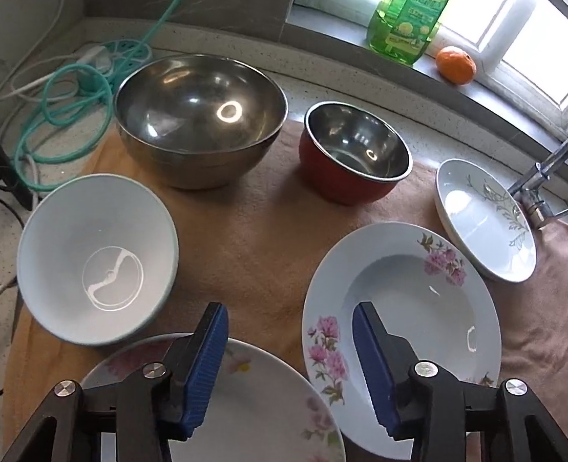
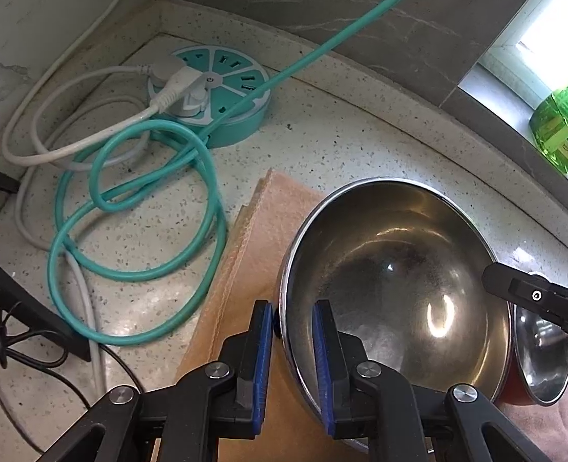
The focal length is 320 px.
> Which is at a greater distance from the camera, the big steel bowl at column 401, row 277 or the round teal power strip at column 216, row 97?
round teal power strip
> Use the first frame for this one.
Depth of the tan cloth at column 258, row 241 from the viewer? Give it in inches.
10
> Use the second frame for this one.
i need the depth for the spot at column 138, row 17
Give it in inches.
10
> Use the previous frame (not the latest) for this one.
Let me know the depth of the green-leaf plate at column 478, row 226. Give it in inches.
14
